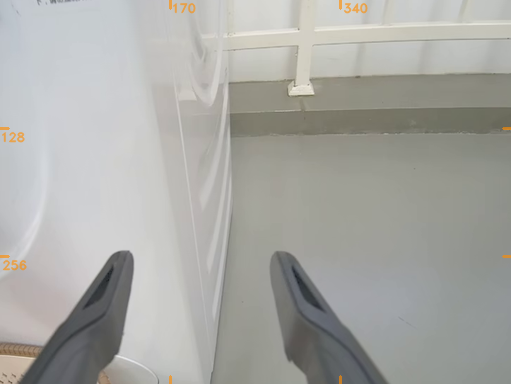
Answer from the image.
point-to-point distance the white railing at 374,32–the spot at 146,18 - 89.2 centimeters
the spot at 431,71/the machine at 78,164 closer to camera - the machine at 78,164
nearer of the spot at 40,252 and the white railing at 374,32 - the spot at 40,252
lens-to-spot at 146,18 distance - 15.6 centimeters
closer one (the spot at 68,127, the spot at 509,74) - the spot at 68,127
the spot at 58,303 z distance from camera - 27.6 centimeters
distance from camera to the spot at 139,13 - 15.0 centimeters
